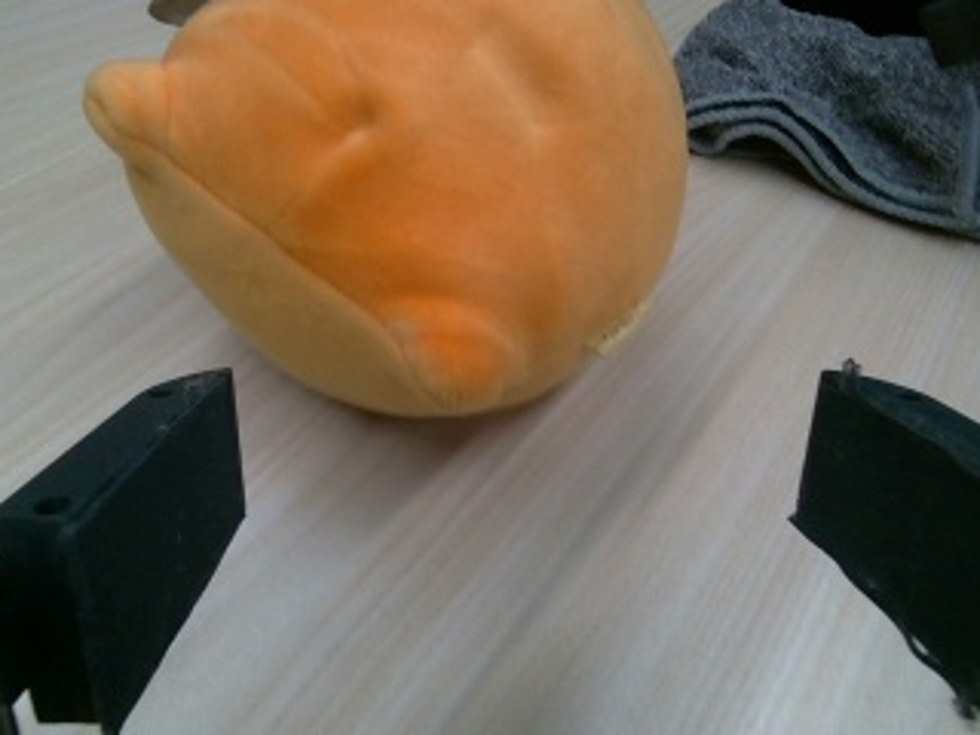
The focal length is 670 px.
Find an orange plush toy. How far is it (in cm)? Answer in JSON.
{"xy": [405, 160], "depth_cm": 12.5}
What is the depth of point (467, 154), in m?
0.127
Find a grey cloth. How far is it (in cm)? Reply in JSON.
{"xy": [901, 130], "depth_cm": 26.2}
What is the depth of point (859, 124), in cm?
28.2
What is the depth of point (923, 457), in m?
0.074
